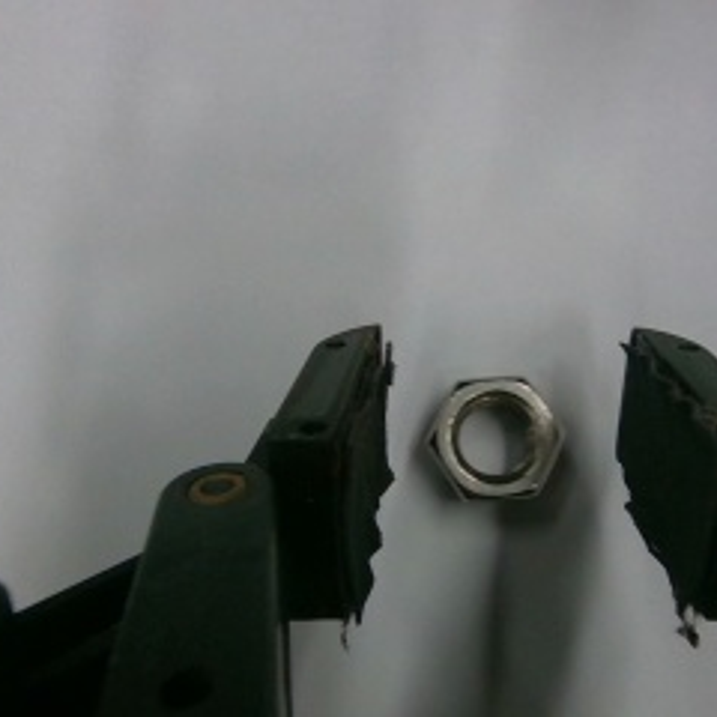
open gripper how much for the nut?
2.3 centimetres
